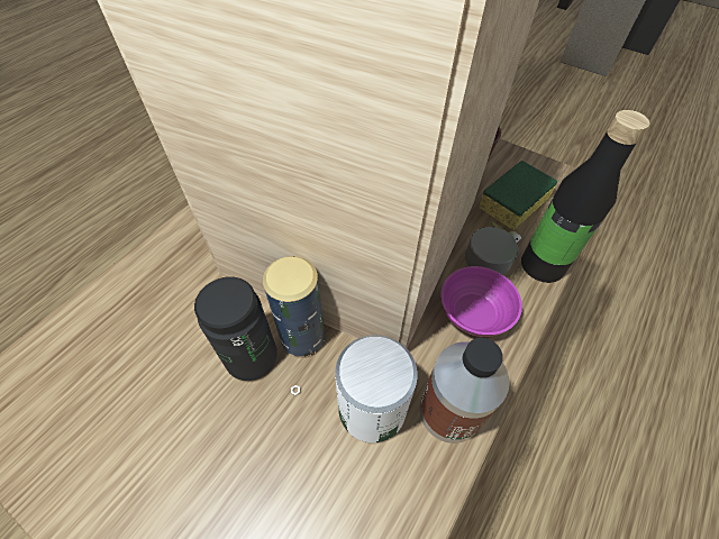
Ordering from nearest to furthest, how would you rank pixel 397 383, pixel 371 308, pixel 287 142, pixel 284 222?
pixel 287 142 → pixel 397 383 → pixel 284 222 → pixel 371 308

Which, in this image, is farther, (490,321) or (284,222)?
(490,321)

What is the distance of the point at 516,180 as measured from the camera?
2.075 feet

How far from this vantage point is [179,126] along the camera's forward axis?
357mm

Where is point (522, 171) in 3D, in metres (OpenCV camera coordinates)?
(0.248, -0.149, 0.644)

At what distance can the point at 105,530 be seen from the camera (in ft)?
1.312

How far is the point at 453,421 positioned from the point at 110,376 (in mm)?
384

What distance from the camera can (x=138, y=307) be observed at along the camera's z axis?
0.541 meters

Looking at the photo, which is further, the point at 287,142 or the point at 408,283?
the point at 408,283

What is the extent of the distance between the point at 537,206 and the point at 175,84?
1.687ft

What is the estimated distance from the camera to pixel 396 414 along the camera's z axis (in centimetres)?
38.0

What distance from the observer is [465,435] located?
1.389 feet

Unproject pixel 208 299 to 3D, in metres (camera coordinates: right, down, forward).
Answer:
(-0.141, 0.028, 0.397)

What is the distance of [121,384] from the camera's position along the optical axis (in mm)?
482

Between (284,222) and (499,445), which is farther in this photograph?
(499,445)

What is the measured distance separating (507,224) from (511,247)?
0.241ft

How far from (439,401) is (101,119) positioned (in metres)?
2.026

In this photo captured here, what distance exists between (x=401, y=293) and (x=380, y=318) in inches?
2.55

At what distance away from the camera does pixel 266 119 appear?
1.000 feet

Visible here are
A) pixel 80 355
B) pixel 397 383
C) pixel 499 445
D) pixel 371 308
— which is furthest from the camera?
pixel 499 445

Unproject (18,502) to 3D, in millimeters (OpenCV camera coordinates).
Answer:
(-331, 226, 413)

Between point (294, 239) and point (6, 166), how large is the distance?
6.068 feet

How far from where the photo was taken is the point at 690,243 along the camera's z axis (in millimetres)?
1470
